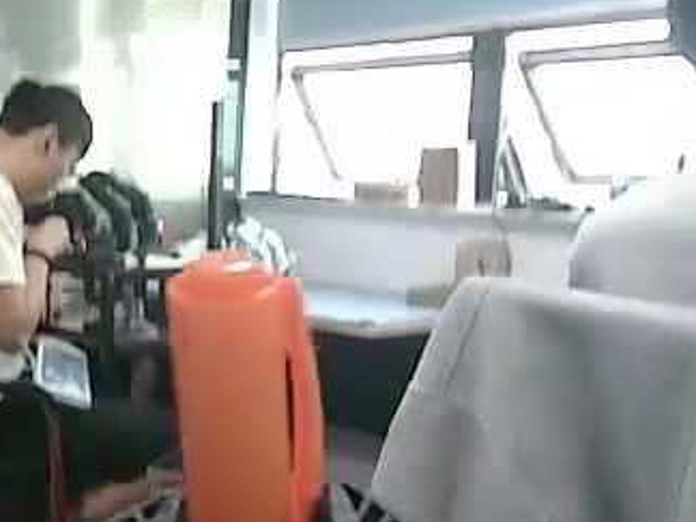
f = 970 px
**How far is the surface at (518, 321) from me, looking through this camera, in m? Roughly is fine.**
Estimated at 0.65 metres.

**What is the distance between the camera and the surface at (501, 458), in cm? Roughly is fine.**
The depth is 64 centimetres.

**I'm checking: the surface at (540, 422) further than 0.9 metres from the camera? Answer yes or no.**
No.

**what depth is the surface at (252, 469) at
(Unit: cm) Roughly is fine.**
Its depth is about 12 centimetres.

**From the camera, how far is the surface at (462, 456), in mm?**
The camera is 666 millimetres from the surface at (462, 456).

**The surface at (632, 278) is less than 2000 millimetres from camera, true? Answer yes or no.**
Yes.

